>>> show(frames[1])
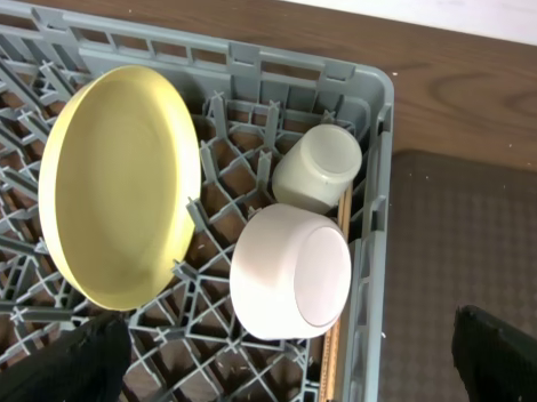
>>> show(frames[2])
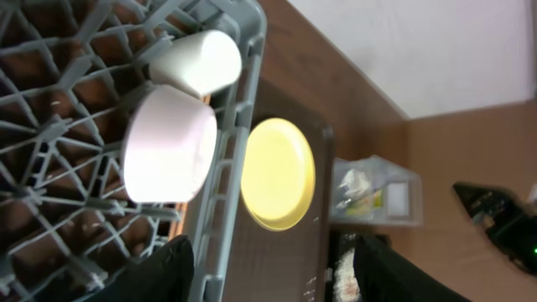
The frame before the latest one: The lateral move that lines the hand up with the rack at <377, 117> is 0.09 meters to the right.
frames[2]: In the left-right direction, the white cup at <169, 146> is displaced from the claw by 0.08 meters to the left.
